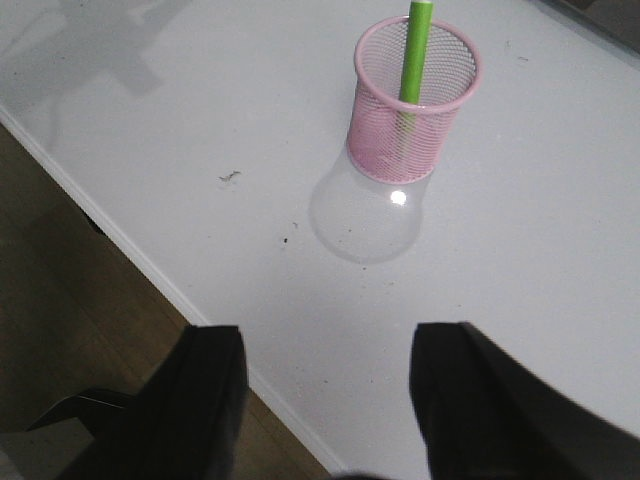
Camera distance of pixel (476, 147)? 0.437 m
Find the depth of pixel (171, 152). 0.419 m
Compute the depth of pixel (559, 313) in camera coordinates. 0.370 m
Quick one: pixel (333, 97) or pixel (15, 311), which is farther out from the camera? pixel (15, 311)
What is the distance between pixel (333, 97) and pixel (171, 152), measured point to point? 0.154 m
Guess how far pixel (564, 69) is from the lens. 0.485 m
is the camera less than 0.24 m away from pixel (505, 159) no
